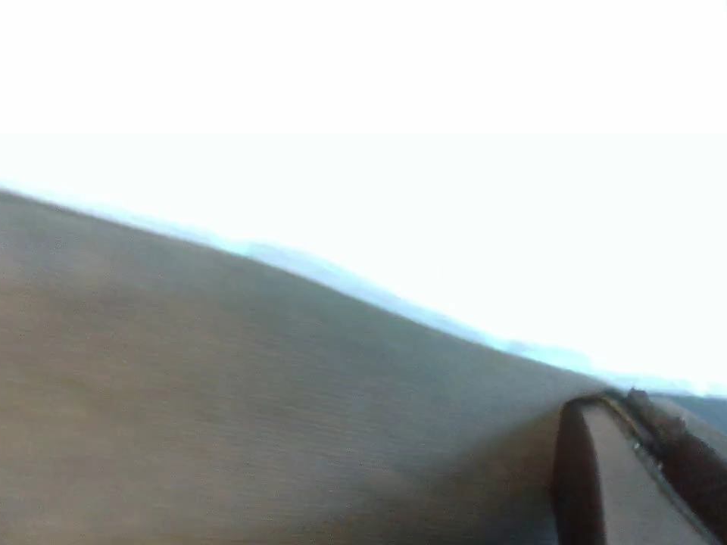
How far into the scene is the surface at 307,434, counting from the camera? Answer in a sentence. The surface at 307,434 appears at a camera distance of 11.0 cm.
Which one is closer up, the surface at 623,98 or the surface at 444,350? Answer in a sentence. Of the surface at 623,98 and the surface at 444,350, nearest the camera position is the surface at 444,350.
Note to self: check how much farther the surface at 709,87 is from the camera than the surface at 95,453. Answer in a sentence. Along the viewing axis, the surface at 709,87 lies beyond the surface at 95,453 by 5.4 cm.
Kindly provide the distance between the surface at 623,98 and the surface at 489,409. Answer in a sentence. Between the surface at 623,98 and the surface at 489,409, the distance is 7.2 cm.
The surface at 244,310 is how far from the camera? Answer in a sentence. The depth at the surface at 244,310 is 11.2 cm.
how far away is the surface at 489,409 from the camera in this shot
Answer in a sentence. The surface at 489,409 lies at roughly 12.0 cm from the camera.
